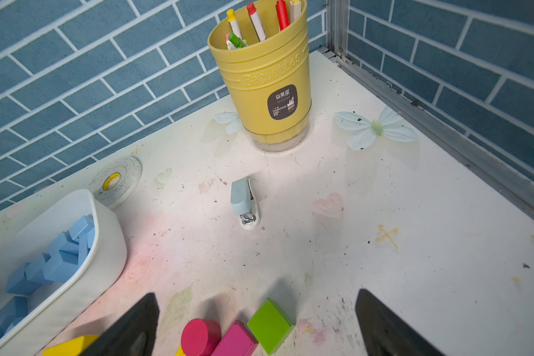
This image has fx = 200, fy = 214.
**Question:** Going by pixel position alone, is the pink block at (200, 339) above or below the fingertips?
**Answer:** The pink block at (200, 339) appears below the fingertips in the picture.

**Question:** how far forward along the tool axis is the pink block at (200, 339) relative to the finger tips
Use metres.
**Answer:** The along-axis distance from the fingertips to the pink block at (200, 339) works out to 0.049 m.

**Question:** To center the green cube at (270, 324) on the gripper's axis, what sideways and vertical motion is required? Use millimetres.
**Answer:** Aligning the claw with the green cube at (270, 324) in the tool frame takes 15 mm to the right and 102 mm down.

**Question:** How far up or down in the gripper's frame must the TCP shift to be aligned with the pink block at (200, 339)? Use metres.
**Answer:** The TCP, moving up or down in the end effector's frame to center on the pink block at (200, 339), needs to go 0.125 m down.

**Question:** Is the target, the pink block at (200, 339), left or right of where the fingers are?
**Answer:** To center on the pink block at (200, 339), the arm must translate left.

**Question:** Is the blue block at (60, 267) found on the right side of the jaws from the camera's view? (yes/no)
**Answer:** No.

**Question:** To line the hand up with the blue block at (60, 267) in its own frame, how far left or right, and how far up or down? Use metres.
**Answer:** Aligning the claw with the blue block at (60, 267) in the gripper's frame takes 0.295 m to the left and 0.153 m down.

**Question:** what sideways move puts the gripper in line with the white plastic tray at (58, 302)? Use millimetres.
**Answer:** The TCP must translate sideways to align with the white plastic tray at (58, 302), by 237 mm to the left.

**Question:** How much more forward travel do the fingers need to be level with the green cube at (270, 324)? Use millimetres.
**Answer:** The approach-axis offset between the TCP and the green cube at (270, 324) is 49 mm.

